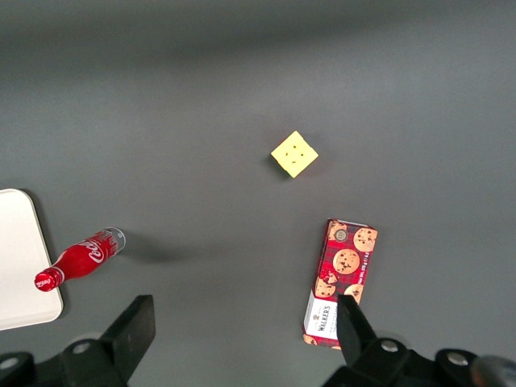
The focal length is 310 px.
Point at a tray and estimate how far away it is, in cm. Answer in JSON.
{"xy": [20, 267], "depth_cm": 59.6}
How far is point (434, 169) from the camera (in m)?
0.574
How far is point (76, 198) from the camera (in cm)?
57.8
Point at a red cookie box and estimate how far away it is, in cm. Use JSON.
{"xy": [340, 279], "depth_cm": 56.1}
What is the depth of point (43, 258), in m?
0.593
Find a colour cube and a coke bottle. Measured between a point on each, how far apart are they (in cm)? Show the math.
Colour cube: at (294, 154), depth ≈ 51.2 cm
Coke bottle: at (79, 260), depth ≈ 46.1 cm
Difference in the image plane ≈ 36.6 cm
Depth difference = 51.2 - 46.1 = 5.1 cm
Straight-line distance = √(difference in the image plane² + depth difference²) = √(36.6² + 5.1²) = 37.0 cm
